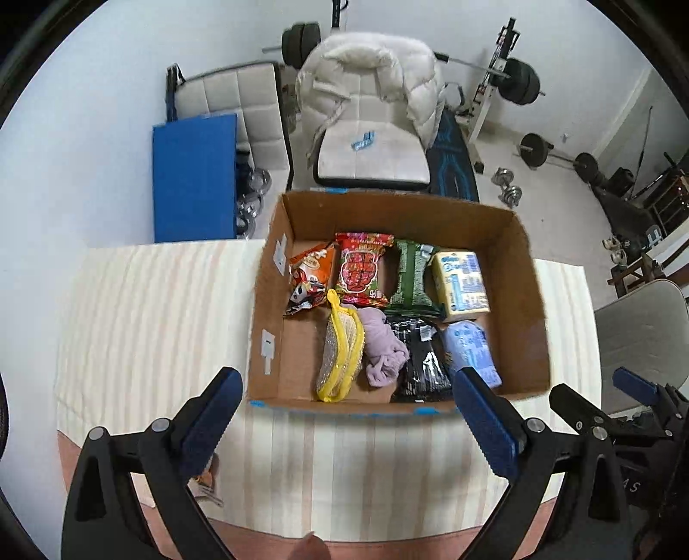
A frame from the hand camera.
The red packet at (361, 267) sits 33.4 centimetres from the camera.
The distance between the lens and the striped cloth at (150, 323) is 34.2 centimetres.
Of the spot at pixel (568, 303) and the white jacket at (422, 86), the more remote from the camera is the white jacket at (422, 86).
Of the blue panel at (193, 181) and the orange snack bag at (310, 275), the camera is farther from the blue panel.
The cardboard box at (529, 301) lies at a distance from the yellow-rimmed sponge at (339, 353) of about 24.0 centimetres.
